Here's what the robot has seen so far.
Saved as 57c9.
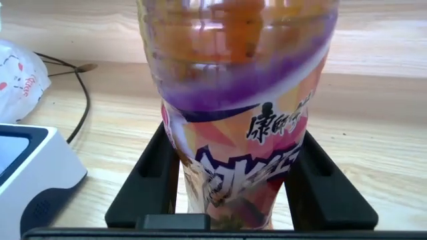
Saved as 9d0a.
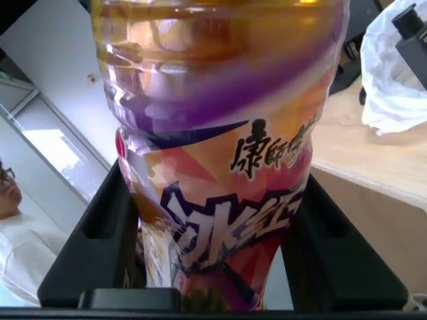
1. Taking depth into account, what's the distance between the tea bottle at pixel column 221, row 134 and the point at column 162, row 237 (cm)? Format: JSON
{"value_cm": 3.9}
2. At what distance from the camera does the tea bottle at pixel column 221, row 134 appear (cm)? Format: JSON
{"value_cm": 6.7}
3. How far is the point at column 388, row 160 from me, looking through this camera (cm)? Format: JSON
{"value_cm": 43.2}
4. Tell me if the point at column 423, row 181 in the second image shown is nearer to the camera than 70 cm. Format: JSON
{"value": true}
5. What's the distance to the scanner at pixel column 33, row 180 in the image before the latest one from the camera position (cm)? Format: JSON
{"value_cm": 17.0}
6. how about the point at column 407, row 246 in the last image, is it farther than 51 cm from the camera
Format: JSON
{"value": true}
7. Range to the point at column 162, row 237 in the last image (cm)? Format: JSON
{"value_cm": 8.7}
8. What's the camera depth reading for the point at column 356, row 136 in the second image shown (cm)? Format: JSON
{"value_cm": 56.4}
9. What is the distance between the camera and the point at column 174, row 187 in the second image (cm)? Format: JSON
{"value_cm": 7.4}
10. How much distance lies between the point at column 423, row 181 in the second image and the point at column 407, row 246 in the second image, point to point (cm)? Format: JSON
{"value_cm": 99.7}
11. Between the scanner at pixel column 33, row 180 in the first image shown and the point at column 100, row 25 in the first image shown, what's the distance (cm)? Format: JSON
{"value_cm": 34.8}
